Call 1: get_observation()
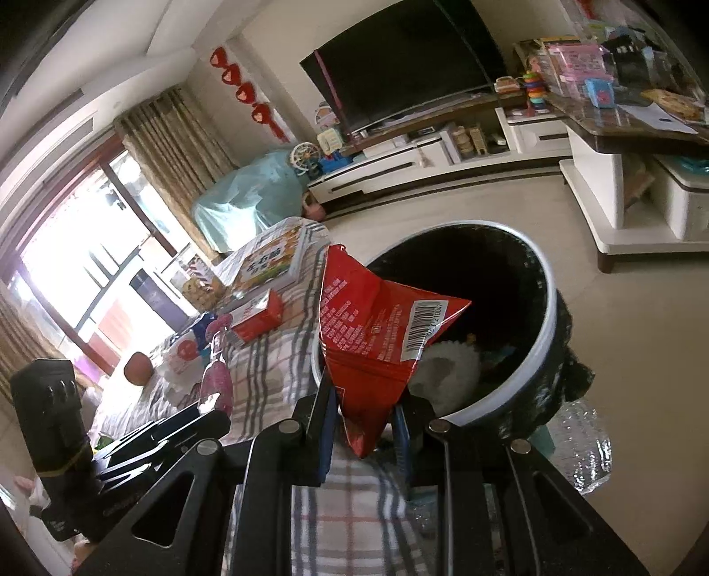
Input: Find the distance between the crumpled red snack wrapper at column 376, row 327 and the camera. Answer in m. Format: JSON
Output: {"result_m": 0.111}
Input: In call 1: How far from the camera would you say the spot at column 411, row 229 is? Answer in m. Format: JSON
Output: {"result_m": 1.389}
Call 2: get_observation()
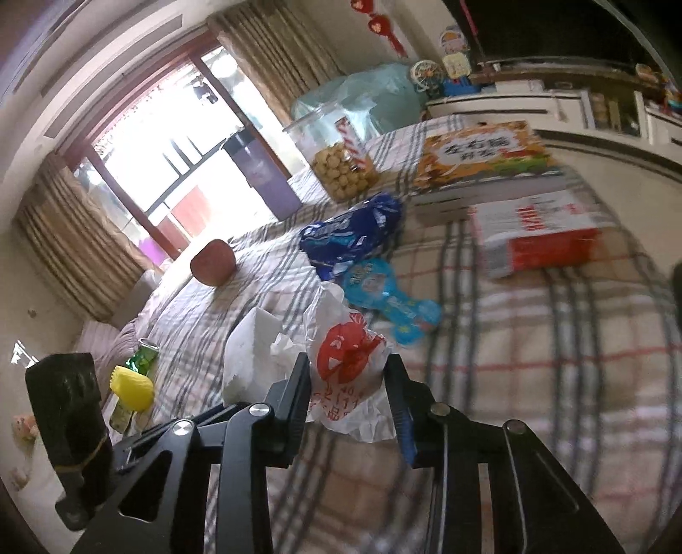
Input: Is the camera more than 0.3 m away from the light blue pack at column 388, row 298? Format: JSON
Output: {"result": false}
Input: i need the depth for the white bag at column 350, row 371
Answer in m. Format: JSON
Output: {"result_m": 0.108}
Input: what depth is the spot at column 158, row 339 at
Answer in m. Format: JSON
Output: {"result_m": 0.462}
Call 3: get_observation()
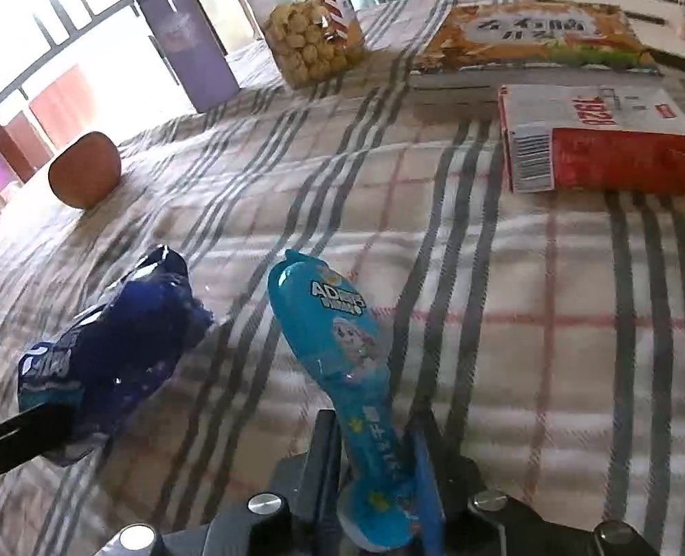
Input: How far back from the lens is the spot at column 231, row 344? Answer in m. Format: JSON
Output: {"result_m": 0.178}
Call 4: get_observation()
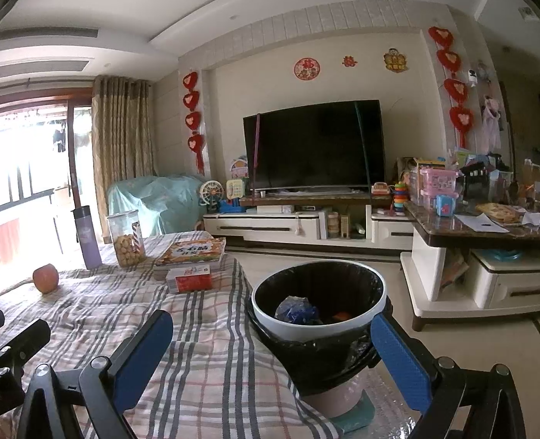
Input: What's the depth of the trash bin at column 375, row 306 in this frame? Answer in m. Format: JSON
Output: {"result_m": 0.256}
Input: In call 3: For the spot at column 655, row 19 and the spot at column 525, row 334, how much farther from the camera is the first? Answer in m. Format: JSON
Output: {"result_m": 0.839}
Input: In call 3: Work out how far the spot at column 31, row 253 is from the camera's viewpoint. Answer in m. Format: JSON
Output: {"result_m": 0.408}
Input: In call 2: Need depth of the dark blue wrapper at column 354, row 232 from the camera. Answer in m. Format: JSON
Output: {"result_m": 0.229}
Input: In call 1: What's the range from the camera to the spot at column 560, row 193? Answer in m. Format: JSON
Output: {"result_m": 0.938}
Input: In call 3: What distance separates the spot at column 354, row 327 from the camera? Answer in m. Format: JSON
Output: {"result_m": 0.128}
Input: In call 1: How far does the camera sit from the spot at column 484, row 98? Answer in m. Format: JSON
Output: {"result_m": 1.039}
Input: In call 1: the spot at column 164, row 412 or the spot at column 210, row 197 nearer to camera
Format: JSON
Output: {"result": "spot at column 164, row 412"}
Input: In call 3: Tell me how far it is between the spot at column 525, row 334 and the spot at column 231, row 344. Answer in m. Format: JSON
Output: {"result_m": 0.119}
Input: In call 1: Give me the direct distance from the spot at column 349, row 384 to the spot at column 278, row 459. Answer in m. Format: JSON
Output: {"result_m": 0.043}
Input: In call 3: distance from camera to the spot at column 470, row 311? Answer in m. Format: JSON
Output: {"result_m": 0.143}
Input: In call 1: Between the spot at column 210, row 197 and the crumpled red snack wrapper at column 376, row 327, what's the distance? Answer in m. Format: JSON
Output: {"result_m": 2.594}
